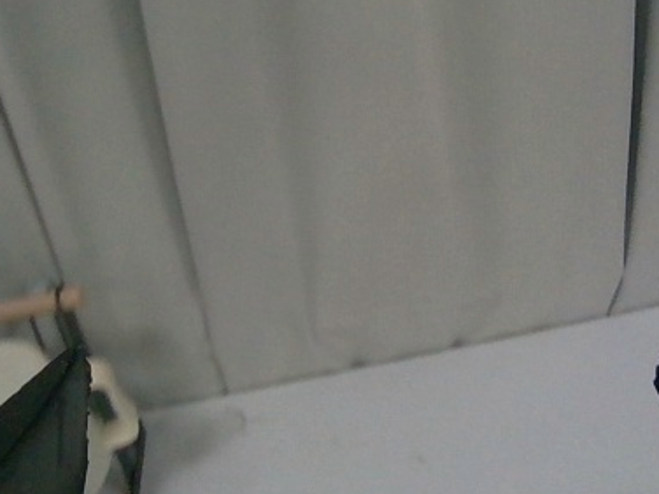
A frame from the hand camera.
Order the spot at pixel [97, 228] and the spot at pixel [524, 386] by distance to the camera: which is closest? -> the spot at pixel [97, 228]
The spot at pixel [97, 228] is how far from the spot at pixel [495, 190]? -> around 28.7 centimeters
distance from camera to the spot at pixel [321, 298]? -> around 54.9 centimeters
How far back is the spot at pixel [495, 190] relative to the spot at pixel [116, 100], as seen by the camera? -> around 7.9 centimeters
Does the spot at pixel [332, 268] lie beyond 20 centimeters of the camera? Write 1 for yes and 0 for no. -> 1
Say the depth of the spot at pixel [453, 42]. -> around 45.0 centimeters
